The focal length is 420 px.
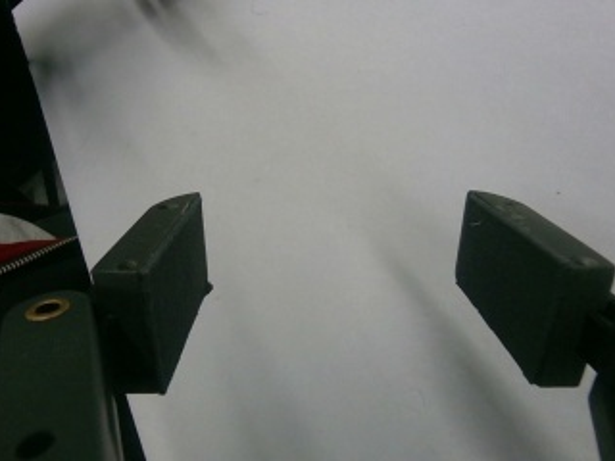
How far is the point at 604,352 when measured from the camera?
6.8cm

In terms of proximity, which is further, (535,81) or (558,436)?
(535,81)

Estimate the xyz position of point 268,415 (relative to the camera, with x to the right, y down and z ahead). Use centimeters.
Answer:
(-1.5, 6.9, 15.5)

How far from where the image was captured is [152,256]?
74 millimetres

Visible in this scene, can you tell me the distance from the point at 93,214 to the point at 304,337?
161mm

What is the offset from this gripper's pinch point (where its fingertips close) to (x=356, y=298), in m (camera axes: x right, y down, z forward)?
(0.011, 0.020, 0.051)

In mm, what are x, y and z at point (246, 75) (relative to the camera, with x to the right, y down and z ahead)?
(-37, -94, 252)

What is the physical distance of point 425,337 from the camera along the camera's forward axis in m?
0.15

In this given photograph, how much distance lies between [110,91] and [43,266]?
0.14 metres

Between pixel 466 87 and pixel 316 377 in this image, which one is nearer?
pixel 316 377

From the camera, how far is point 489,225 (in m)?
0.09

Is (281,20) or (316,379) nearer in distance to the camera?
(316,379)

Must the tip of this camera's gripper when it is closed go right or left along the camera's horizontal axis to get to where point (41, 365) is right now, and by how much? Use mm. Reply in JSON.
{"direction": "left", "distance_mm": 44}

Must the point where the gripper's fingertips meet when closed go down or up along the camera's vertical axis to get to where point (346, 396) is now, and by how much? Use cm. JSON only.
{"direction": "down", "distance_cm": 5.2}

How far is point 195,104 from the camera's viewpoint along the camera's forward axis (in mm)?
259

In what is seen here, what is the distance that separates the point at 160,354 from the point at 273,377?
9.4cm

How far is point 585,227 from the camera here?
0.471ft

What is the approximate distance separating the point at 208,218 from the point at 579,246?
170 mm

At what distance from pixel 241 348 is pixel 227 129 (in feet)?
0.41

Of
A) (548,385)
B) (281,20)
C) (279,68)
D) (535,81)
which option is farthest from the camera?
(281,20)

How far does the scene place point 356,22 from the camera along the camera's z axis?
23.8 centimetres

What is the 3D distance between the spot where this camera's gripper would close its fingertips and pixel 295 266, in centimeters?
6.9

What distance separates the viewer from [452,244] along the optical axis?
0.519 ft

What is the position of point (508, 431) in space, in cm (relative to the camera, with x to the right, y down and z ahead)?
(6.0, 6.0, 12.5)

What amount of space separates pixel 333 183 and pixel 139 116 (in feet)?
0.52

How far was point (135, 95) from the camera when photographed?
11.37 inches

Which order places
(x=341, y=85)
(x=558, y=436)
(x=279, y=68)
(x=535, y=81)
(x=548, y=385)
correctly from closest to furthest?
(x=548, y=385), (x=558, y=436), (x=535, y=81), (x=341, y=85), (x=279, y=68)
